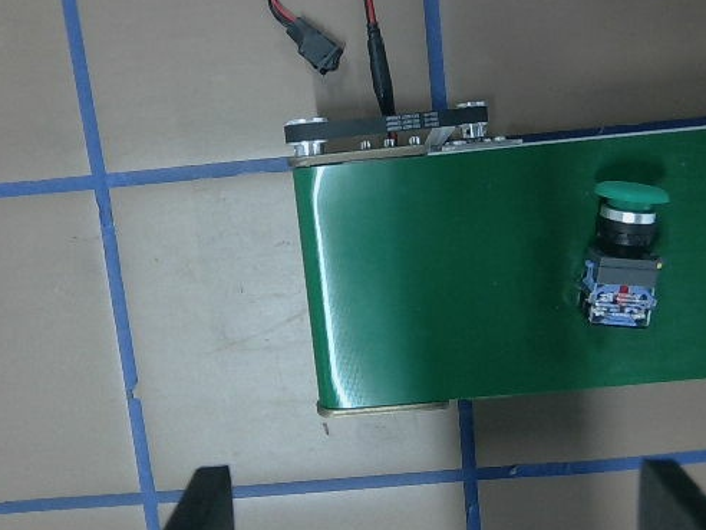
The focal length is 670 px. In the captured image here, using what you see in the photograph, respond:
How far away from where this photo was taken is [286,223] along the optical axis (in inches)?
18.21

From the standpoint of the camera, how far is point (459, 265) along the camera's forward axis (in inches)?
15.32

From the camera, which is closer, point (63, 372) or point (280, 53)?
point (280, 53)

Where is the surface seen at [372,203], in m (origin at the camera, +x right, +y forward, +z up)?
(0.011, 0.384, 0.036)

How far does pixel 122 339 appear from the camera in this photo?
48.7cm

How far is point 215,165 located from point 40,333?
7.02 inches

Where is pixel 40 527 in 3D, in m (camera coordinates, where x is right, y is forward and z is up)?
(-0.236, 0.521, -0.199)

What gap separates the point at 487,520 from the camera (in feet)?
1.630

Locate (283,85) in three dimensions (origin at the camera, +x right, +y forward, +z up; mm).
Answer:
(-47, 444, 120)

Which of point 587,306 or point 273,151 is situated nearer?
point 587,306

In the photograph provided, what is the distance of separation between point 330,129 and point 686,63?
242mm

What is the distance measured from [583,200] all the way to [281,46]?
0.218 metres

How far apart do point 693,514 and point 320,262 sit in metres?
0.290

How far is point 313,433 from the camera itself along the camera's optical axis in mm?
492

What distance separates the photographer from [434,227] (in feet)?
1.265

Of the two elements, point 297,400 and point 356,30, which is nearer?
point 356,30

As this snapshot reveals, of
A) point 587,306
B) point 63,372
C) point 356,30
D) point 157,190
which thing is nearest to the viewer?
point 587,306

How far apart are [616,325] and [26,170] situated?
39.9cm

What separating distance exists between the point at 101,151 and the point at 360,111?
180 millimetres

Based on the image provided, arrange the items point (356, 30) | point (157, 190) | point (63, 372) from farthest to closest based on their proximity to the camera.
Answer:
point (63, 372) → point (157, 190) → point (356, 30)

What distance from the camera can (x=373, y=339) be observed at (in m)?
0.400

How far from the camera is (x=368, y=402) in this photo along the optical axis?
40.7 cm

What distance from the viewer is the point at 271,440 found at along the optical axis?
0.495 meters
